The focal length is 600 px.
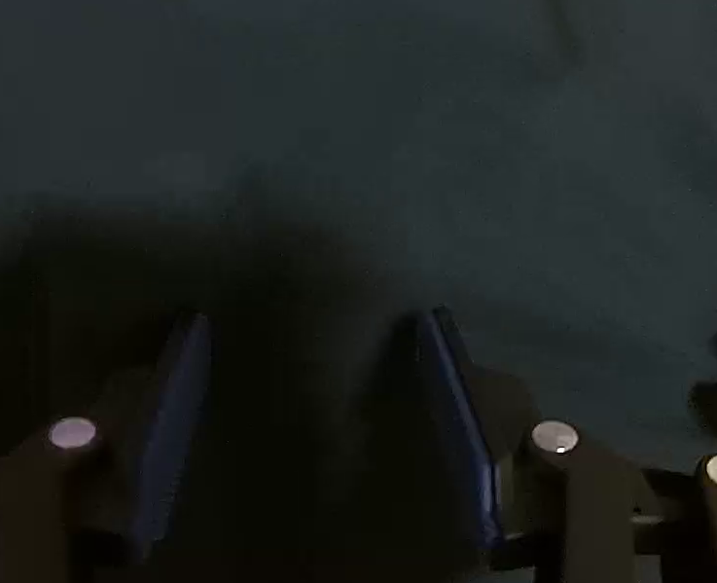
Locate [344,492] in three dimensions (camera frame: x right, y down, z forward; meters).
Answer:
(-0.002, 0.045, 0.129)

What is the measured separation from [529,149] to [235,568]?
0.473ft

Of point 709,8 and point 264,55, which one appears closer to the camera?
point 264,55

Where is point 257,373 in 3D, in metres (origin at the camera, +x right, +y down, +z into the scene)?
(-0.022, 0.018, 0.129)

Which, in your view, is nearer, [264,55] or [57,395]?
[57,395]

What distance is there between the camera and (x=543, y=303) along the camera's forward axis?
0.154m

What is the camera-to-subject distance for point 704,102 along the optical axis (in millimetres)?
224

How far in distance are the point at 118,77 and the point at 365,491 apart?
119 millimetres

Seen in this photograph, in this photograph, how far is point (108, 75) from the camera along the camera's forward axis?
13.8 centimetres

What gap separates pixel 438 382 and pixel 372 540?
0.155ft

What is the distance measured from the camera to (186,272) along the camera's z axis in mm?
130

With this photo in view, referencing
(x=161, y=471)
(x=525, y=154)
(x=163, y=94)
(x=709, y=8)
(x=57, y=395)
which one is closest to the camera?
(x=161, y=471)

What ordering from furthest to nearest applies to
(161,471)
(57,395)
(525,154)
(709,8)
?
(709,8) → (525,154) → (57,395) → (161,471)

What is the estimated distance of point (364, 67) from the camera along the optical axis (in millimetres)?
171

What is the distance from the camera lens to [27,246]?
0.386 ft

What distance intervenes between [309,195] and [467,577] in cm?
10.5

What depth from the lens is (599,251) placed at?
16.9 centimetres

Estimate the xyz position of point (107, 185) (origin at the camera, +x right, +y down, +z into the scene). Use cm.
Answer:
(-5.9, -2.3, 13.0)

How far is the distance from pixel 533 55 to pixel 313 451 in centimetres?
15.6

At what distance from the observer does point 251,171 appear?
5.69 inches

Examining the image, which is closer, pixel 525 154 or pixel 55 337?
pixel 55 337

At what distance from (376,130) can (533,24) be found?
94 mm

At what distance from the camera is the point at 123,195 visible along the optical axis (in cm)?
13.0
